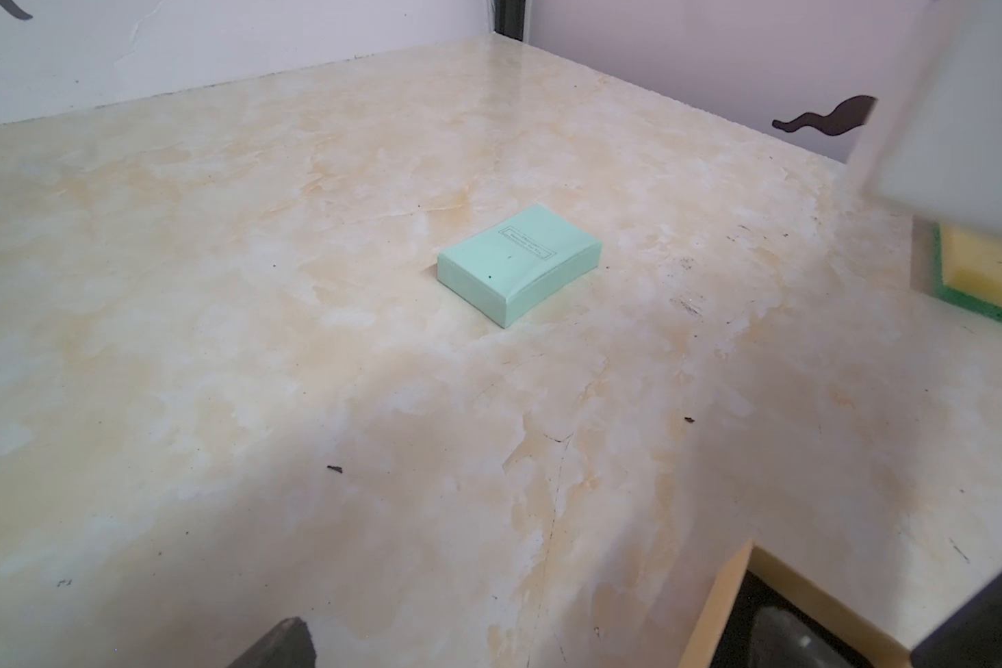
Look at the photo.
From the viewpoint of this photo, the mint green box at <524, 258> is 0.243 m away.
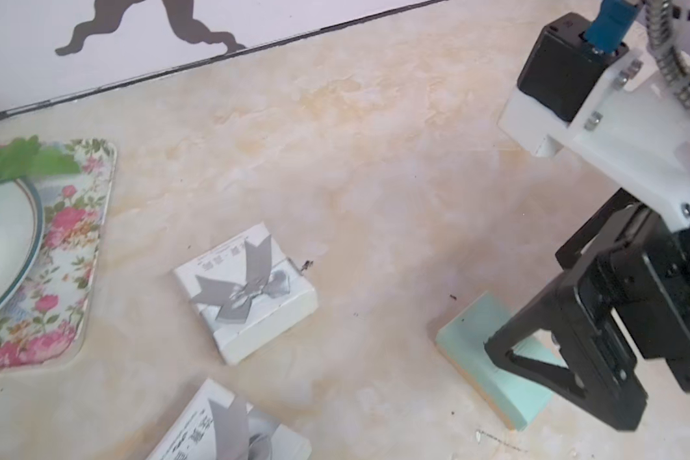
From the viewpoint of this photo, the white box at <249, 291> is 0.298 m away.
